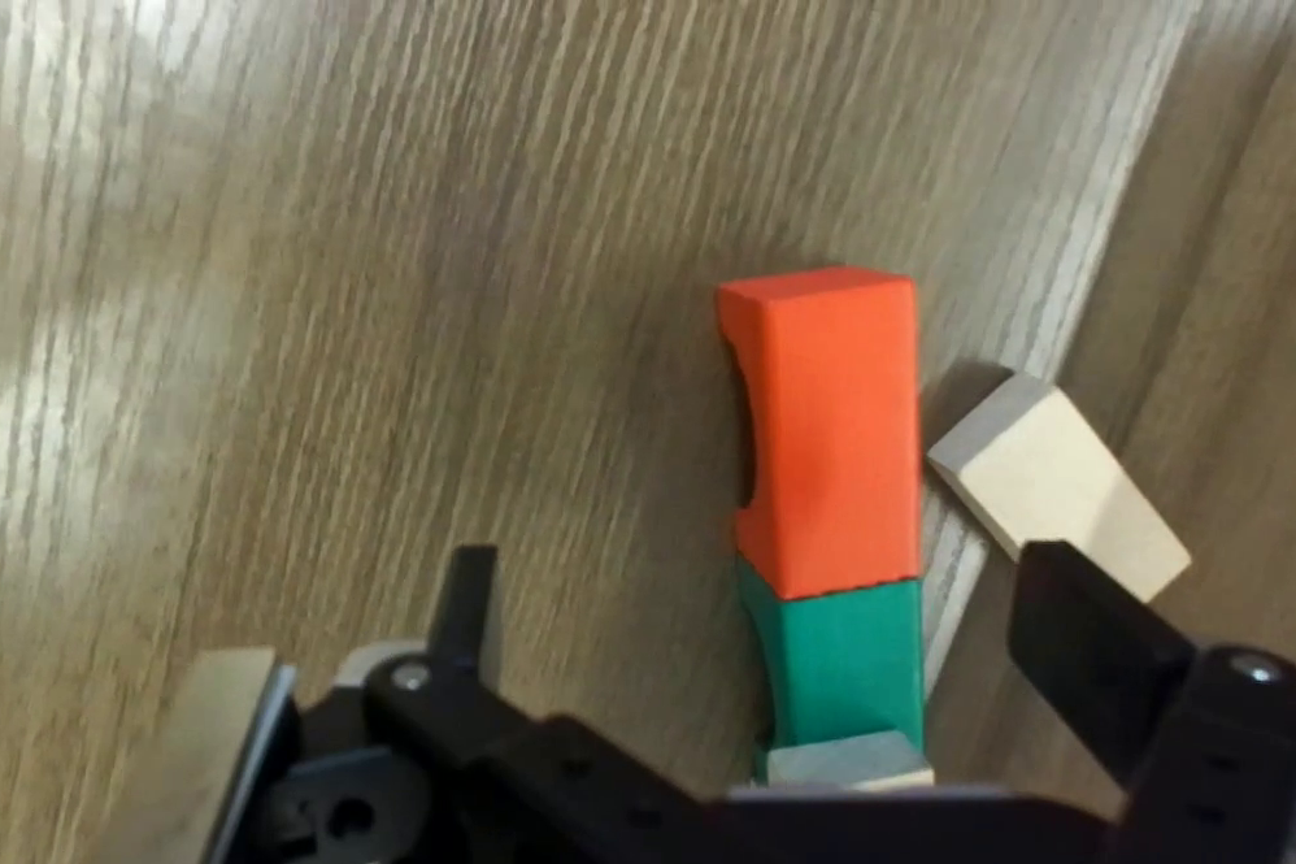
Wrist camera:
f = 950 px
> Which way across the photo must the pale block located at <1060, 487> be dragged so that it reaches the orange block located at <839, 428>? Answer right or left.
left
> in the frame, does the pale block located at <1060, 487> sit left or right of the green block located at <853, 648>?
right
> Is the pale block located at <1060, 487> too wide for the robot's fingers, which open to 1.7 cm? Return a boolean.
true
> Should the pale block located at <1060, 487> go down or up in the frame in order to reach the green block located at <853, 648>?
down
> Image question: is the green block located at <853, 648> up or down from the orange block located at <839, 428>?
down
